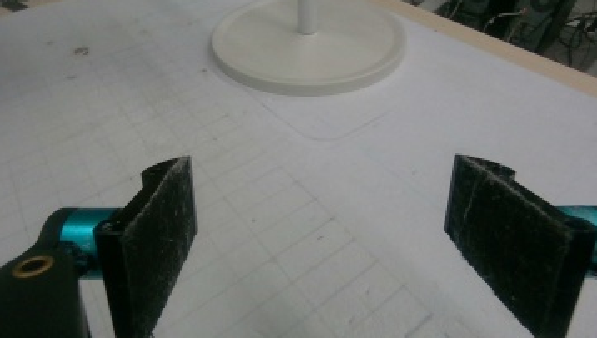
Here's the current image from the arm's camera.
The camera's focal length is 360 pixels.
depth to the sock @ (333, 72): sock not found
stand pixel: (309, 44)
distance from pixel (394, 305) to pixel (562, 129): 0.21 m
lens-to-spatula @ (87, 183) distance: no spatula visible
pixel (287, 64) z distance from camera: 0.35 m
